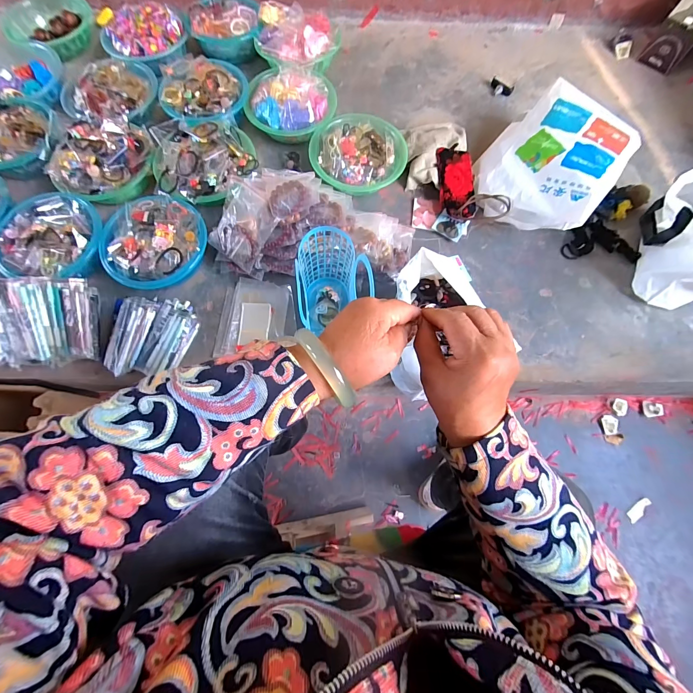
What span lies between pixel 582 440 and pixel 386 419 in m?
0.533

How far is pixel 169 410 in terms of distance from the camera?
209mm

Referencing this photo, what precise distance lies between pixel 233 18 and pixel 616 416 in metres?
1.558

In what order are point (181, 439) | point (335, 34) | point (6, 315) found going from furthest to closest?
point (335, 34) > point (6, 315) > point (181, 439)

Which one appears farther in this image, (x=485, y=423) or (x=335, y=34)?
(x=335, y=34)

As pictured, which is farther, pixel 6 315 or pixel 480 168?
pixel 480 168

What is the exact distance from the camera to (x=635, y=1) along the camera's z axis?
3.434ft

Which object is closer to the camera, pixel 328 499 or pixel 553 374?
pixel 553 374

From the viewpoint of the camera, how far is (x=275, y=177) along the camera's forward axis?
78.2cm

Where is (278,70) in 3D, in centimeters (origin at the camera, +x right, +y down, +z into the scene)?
(-17.8, -72.1, 82.8)

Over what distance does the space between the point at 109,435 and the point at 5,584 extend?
0.074m

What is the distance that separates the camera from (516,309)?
75.4 cm

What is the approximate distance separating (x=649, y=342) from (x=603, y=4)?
1153 millimetres

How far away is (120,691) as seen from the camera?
151 mm

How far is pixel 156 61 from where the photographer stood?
2.886 ft

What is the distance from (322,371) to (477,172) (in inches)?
33.32

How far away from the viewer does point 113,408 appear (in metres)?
0.209

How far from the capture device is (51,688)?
144mm

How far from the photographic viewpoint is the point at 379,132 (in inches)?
32.39

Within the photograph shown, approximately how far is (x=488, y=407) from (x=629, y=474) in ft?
2.981

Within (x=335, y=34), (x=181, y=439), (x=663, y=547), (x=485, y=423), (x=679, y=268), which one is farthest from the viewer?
(x=335, y=34)

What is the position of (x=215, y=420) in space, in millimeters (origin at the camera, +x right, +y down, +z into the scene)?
(-88, 50, 213)

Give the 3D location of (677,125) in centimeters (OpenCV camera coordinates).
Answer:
(101.2, -67.6, 97.0)
